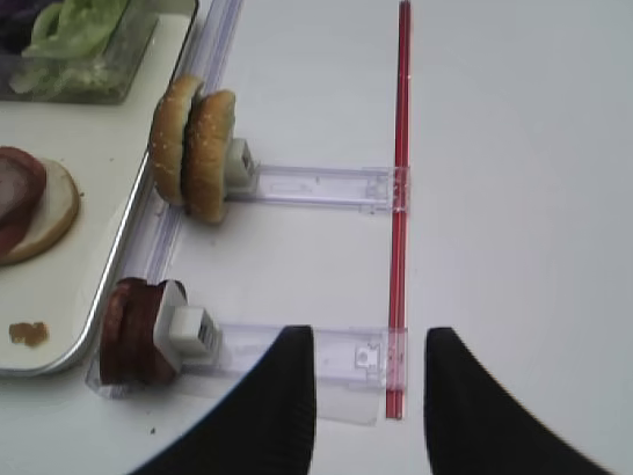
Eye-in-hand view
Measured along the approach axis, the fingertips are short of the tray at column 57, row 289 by 0.229 metres.
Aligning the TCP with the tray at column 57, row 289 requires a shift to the left.
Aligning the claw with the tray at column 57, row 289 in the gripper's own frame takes 0.205 metres left and 0.117 metres down.
